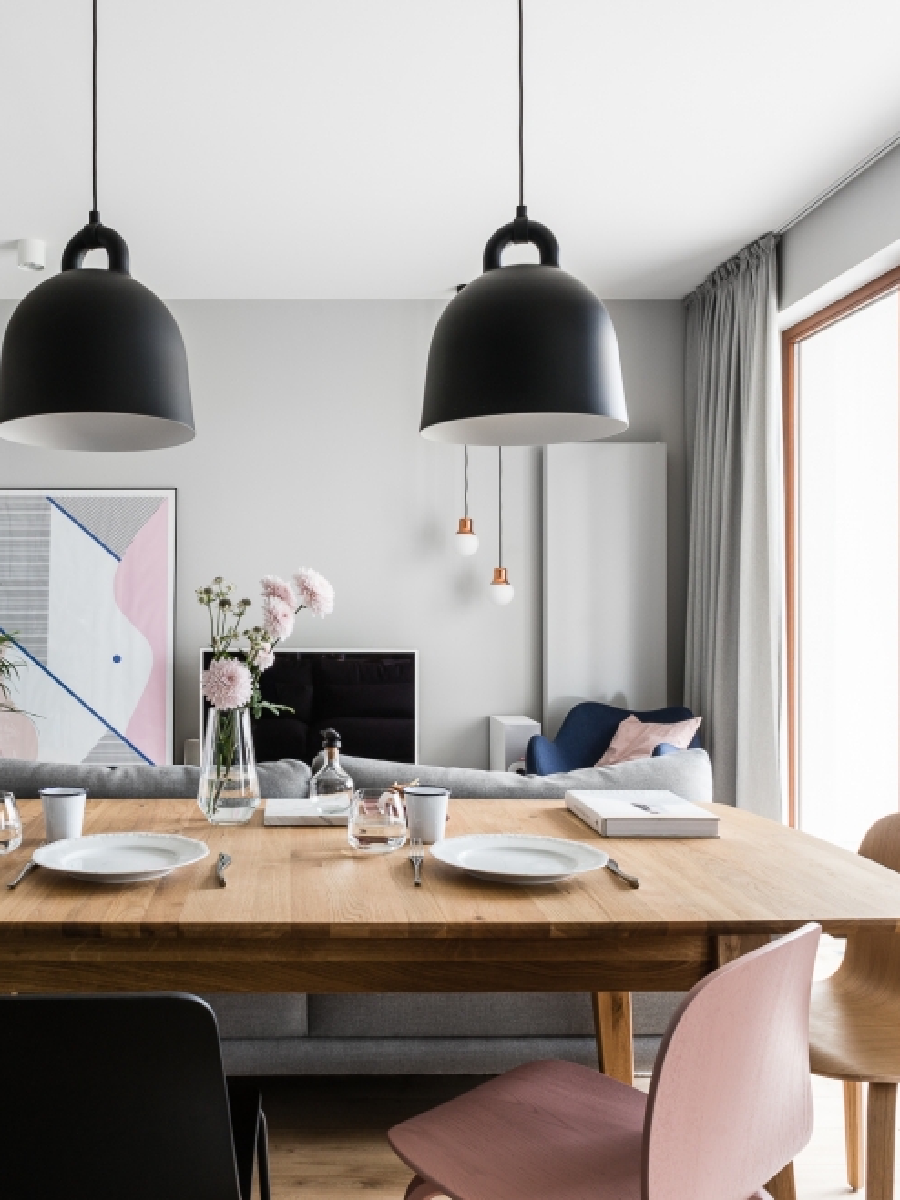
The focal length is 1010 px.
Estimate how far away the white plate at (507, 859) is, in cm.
151.7
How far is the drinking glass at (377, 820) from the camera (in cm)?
159.6
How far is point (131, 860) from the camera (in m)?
1.521
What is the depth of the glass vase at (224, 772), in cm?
180.5
